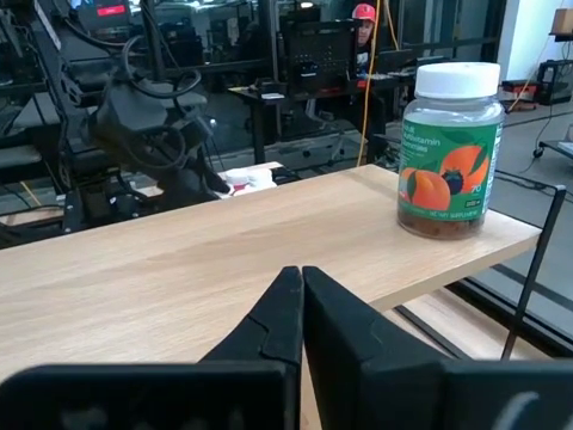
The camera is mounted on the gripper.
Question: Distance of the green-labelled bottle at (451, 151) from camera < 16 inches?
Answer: Yes

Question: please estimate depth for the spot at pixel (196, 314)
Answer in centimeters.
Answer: 22.8 centimeters

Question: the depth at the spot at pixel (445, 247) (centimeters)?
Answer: 27.8 centimeters

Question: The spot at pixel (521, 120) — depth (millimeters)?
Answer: 4334 millimeters

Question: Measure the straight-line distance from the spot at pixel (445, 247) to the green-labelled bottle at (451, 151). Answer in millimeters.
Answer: 68 millimeters

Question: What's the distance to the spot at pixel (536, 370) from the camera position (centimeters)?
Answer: 3.6 centimeters

